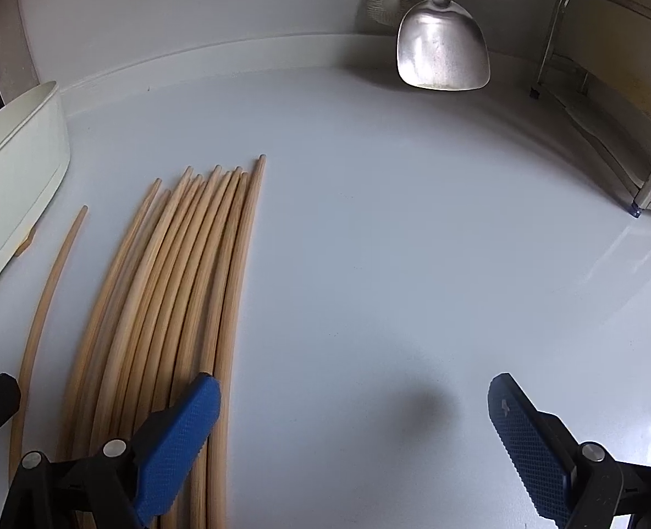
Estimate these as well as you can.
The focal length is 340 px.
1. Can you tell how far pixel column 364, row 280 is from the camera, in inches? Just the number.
6.1
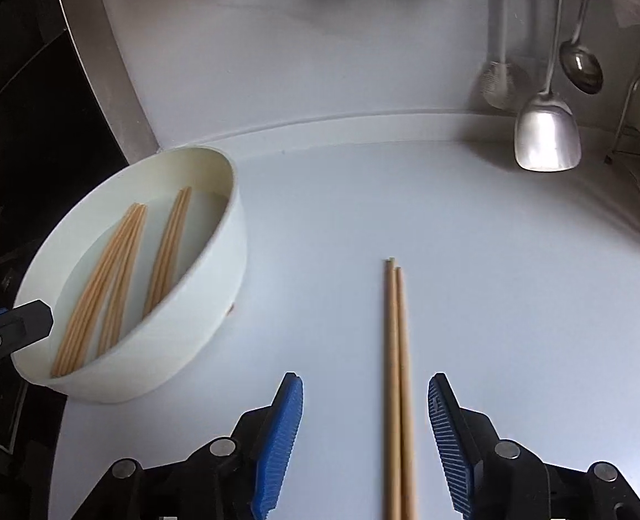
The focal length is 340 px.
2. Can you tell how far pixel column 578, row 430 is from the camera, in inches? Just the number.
6.2
